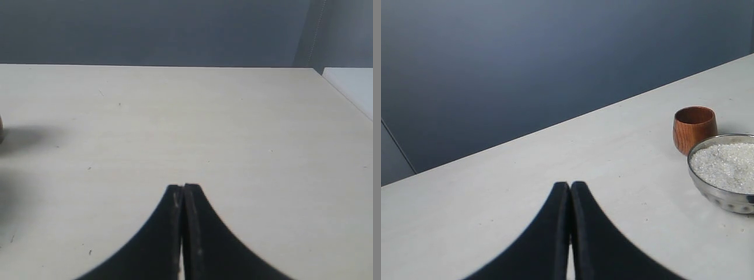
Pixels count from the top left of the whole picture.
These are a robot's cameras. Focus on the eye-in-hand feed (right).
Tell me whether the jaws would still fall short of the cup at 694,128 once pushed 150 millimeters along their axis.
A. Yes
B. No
A.
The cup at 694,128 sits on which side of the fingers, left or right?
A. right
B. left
A.
